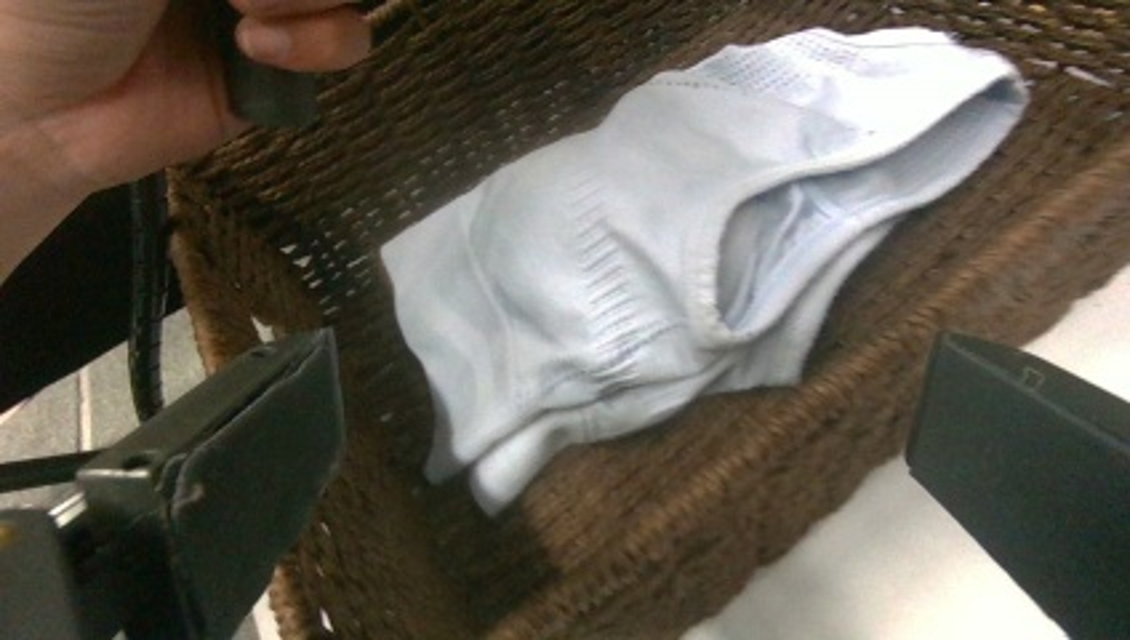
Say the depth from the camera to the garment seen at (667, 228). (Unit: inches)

Approx. 9 in.

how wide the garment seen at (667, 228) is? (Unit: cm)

Approx. 15 cm.

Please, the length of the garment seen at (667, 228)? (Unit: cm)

Approx. 30 cm.

